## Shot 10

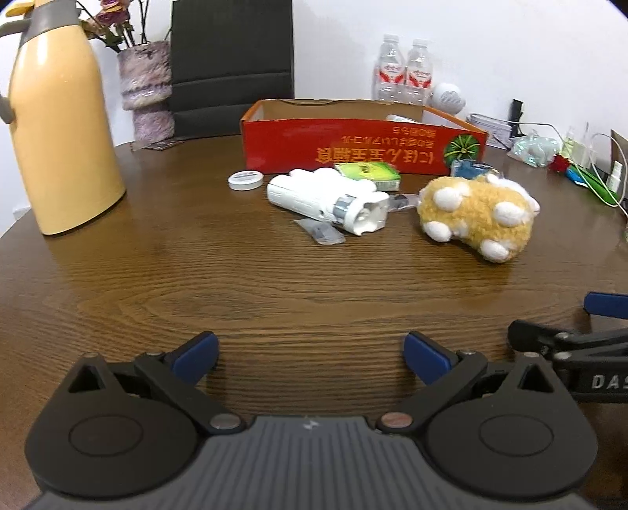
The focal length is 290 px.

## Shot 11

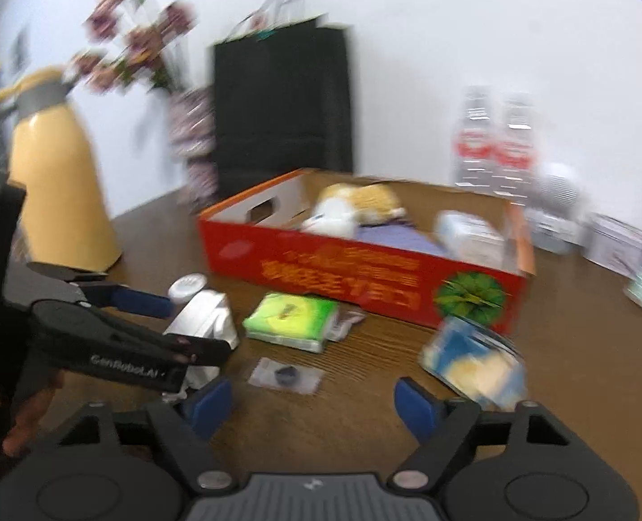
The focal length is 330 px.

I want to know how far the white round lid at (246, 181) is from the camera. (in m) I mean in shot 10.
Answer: around 0.312 m
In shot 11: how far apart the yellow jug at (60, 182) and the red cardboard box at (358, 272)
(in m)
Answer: around 0.376 m
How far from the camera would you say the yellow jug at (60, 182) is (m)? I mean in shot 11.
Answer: around 0.318 m
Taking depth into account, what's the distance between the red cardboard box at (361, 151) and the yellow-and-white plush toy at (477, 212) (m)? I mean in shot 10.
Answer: around 0.182 m
